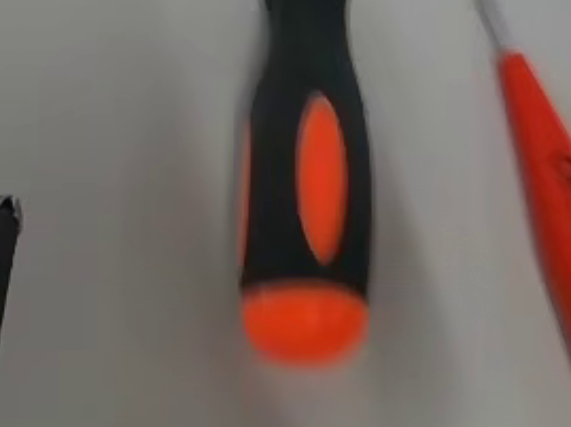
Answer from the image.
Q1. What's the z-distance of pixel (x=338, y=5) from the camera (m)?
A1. Approximately 0.184 meters

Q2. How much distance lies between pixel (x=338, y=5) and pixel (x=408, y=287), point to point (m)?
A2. Approximately 0.064 meters

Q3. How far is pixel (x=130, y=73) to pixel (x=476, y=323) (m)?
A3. Approximately 0.087 meters

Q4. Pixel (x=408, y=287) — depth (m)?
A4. Approximately 0.169 meters

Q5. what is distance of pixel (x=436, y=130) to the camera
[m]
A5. Approximately 0.183 meters

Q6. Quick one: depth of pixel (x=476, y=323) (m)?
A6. Approximately 0.169 meters

